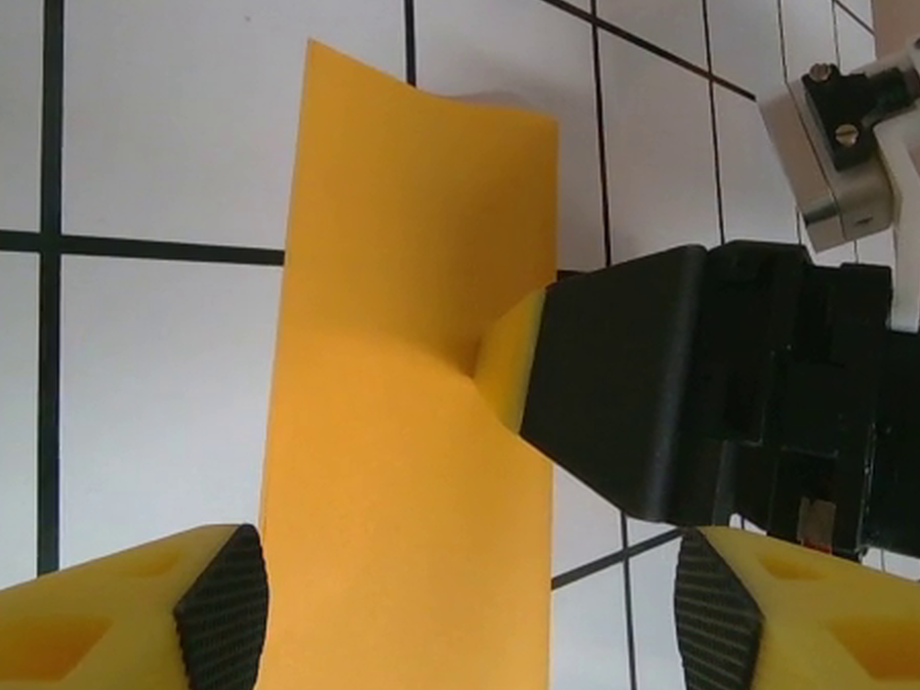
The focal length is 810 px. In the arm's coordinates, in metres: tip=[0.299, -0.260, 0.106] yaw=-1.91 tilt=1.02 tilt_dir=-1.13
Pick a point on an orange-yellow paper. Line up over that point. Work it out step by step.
Orange-yellow paper: at (406, 508)
Where the gripper would land: (91, 501)
Offset right in the picture ≈ 0.084 m
Offset up in the picture ≈ -0.007 m
Picture right, in the arm's axes = (cos(yaw), sin(yaw)) = (cos(-1.91), sin(-1.91)) = (-0.333, -0.943)
Picture up, in the arm's axes = (-sin(yaw), cos(yaw)) = (0.943, -0.333)
Move = offset right * picture right + offset up * picture up = 0.084 * (-0.333, -0.943) + (-0.007) * (0.943, -0.333) = (-0.035, -0.077) m
New position = tip + move = (0.299, -0.260) + (-0.035, -0.077) = (0.264, -0.337) m
Distance to move = sqrt((-0.035)^2 + (-0.077)^2) = 0.085 m
Lined up before moving (within 0.02 m)? 0.085 >= 0.02, so no
